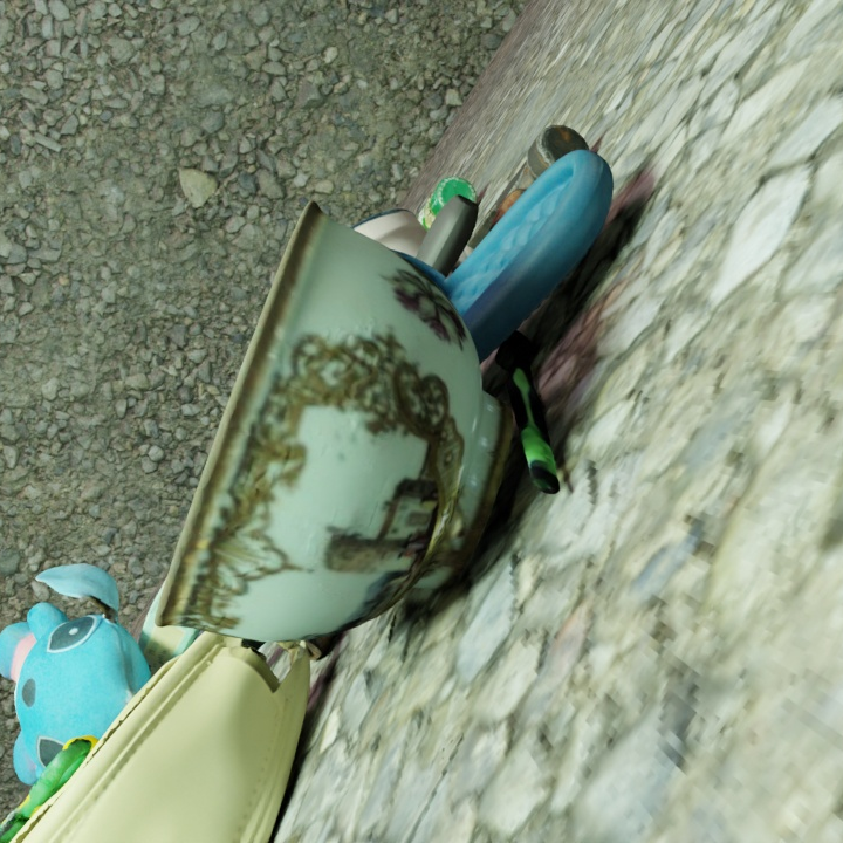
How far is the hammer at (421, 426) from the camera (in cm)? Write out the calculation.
Edges: (599, 155), (216, 627)
Actual size across the line of sight ≈ 33.3 cm
Apparent size = sqrt((599 - 216)^2 + (627 - 155)^2) = 608 px
Focal length ≈ 1070 px
Distance = focal length * actual size / apparent size = 1070 * 33.3 / 608 = 58.6 cm
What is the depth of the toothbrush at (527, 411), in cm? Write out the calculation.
Edges: (514, 331), (546, 493)
Actual size across the line of sight ≈ 6.3 cm
Apparent size = sqrt((546 - 514)^2 + (493 - 331)^2) = 165 px
Distance = focal length * actual size / apparent size = 1070 * 6.3 / 165 = 40.9 cm
